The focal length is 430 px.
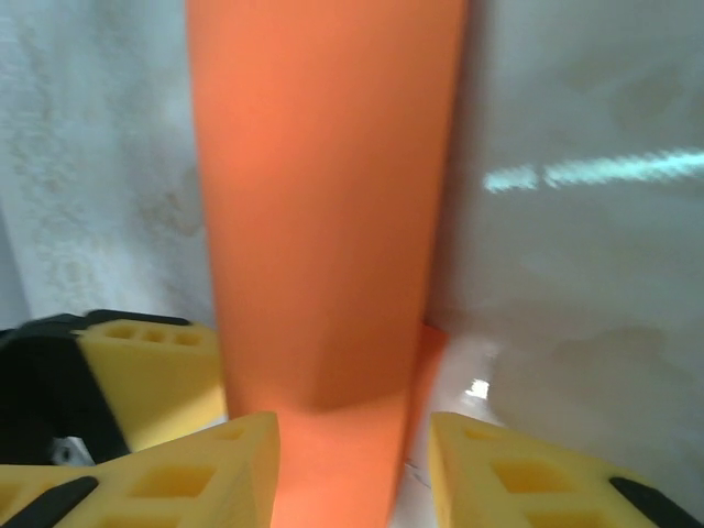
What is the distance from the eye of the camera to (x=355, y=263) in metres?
0.10

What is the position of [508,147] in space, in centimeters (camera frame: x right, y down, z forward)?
(3.0, -2.3, 8.2)

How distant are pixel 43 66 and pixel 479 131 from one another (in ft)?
1.00

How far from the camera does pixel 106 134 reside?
8.71 inches

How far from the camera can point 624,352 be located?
0.08 m

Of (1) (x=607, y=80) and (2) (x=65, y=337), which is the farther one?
(2) (x=65, y=337)

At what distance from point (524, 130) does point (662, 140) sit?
0.072 feet

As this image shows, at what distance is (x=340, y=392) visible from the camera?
110mm

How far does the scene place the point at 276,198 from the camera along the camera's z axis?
0.340 feet

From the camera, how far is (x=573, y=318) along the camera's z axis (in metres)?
0.08

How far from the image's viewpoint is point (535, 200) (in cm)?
8.1

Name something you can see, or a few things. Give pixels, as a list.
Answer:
- strip (319, 198)

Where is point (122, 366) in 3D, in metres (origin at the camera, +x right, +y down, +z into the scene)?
(-0.078, 0.033, 0.145)

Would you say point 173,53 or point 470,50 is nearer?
point 470,50

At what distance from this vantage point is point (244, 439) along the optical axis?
76 millimetres

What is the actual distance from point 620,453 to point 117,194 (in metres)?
0.24

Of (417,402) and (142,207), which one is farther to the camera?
(142,207)
